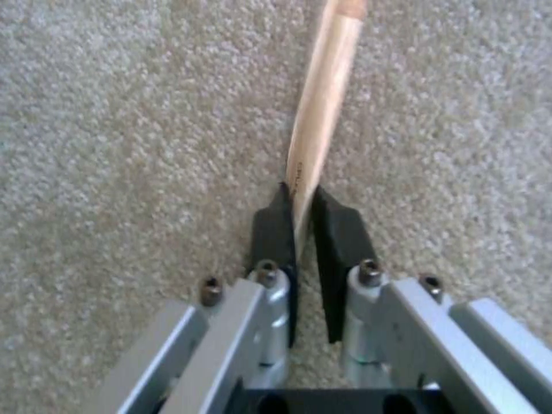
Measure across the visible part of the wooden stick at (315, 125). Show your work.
Physical span ≈ 1.9 cm
Edges: (295, 119), (333, 130)
Apparent span = √((333 − 295)² + (130 − 119)²) = 40 px
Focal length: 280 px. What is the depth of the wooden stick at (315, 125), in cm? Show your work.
Depth = focal length × physical span / apparent span = 280 × 1.9 / 40 = 13.3 cm
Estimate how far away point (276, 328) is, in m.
0.09
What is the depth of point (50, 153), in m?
0.14
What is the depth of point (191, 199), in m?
0.13
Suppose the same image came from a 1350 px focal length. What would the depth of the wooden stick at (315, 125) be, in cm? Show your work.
Depth = focal length × physical span / apparent span = 1350 × 1.9 / 40 = 64.1 cm
